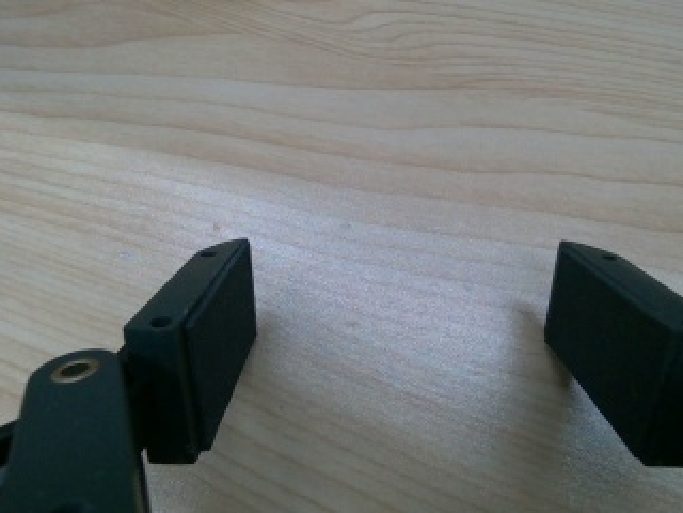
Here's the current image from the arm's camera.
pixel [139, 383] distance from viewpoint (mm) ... 64
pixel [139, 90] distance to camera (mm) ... 144
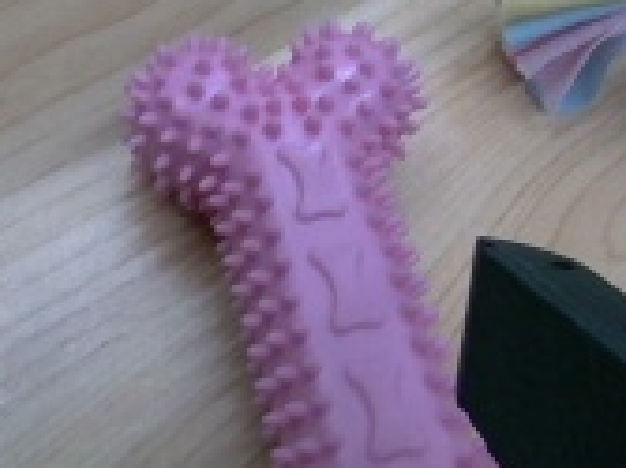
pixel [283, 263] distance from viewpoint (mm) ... 137
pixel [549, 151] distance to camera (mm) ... 193
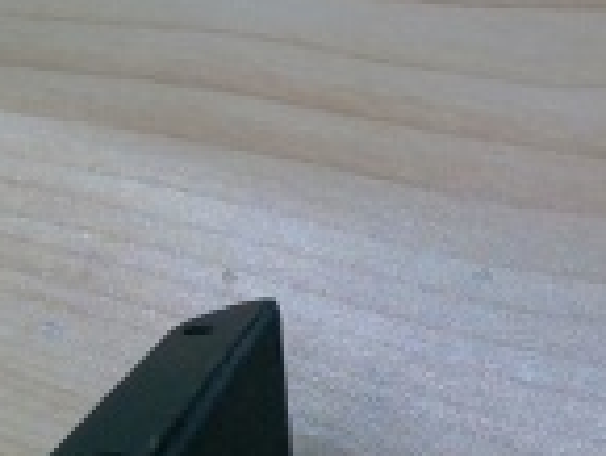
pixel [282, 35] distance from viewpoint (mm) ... 147
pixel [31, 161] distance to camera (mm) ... 140
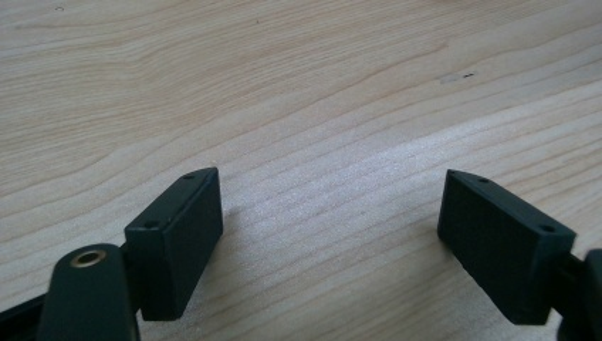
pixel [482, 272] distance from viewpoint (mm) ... 74
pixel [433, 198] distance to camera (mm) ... 111
